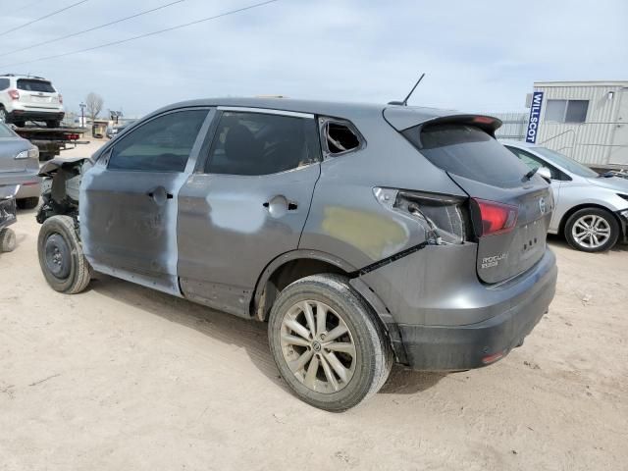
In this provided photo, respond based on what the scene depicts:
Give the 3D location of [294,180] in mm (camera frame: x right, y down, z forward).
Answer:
(-111, -322, 2902)

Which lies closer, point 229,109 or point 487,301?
point 487,301

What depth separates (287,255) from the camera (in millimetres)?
2902

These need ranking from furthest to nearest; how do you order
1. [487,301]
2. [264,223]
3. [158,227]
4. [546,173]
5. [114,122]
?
[114,122]
[546,173]
[158,227]
[264,223]
[487,301]

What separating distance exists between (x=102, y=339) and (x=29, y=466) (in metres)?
1.42

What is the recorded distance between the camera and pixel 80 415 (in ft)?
9.14

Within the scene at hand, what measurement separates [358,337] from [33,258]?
457cm

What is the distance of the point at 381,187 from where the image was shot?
8.52 feet

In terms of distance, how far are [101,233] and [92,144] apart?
23538 mm

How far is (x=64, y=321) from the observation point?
13.2 feet

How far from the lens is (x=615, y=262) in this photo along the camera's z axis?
22.1ft

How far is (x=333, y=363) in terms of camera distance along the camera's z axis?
2807 mm

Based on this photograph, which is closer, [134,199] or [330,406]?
[330,406]

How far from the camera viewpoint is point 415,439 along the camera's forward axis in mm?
2715

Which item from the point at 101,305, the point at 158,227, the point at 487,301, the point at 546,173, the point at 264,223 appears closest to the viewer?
the point at 487,301

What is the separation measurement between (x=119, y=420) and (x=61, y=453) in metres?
0.34

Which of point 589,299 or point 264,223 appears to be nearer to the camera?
point 264,223

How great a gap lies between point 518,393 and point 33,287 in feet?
14.0

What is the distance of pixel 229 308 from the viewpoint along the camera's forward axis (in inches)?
130

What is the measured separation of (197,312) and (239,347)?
0.78 m

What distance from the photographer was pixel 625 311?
4789mm

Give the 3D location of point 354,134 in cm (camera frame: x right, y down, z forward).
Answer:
(23, -57, 283)

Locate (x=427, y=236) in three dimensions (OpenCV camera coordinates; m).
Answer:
(0.56, 0.01, 2.46)
